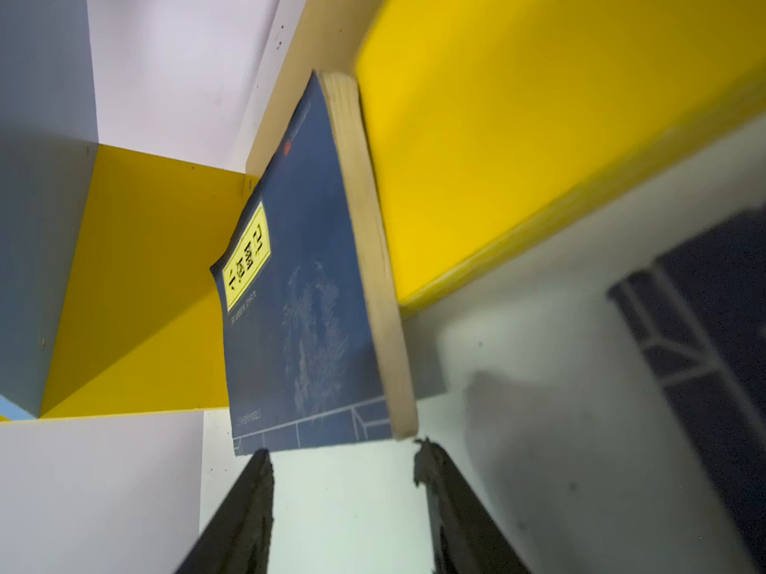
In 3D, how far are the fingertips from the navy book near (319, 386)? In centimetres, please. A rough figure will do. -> Distance is 5 cm.
